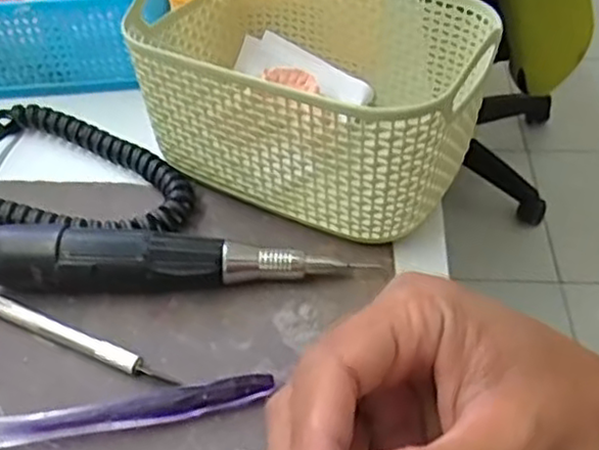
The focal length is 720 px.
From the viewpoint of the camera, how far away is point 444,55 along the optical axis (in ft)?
1.214

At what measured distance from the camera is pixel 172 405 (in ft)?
0.889

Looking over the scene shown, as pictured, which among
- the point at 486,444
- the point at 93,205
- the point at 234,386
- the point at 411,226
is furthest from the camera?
the point at 93,205

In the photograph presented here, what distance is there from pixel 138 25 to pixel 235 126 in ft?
0.270

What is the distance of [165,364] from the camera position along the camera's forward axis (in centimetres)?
29.4

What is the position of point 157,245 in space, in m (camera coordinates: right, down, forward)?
(-0.061, 0.009, 0.311)

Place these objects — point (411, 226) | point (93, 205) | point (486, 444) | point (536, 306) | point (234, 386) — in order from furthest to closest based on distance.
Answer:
point (536, 306)
point (93, 205)
point (411, 226)
point (234, 386)
point (486, 444)

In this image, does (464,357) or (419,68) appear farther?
(419,68)

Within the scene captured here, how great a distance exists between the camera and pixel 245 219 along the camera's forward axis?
0.356 meters

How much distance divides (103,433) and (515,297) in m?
1.198

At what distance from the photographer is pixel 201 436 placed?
27.0 cm

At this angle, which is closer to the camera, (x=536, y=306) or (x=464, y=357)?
(x=464, y=357)

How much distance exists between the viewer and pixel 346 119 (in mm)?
282

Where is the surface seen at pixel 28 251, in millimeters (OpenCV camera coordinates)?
(-116, 11, 307)

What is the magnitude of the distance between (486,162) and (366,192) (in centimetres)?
121.0

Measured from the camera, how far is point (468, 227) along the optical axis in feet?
4.859

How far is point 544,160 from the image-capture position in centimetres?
168.5

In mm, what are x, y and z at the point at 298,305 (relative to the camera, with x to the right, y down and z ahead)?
(0, 35, 314)

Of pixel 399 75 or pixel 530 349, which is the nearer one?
pixel 530 349

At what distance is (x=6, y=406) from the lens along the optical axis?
0.284 metres

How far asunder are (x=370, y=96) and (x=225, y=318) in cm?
16.4

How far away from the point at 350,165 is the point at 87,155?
0.169m
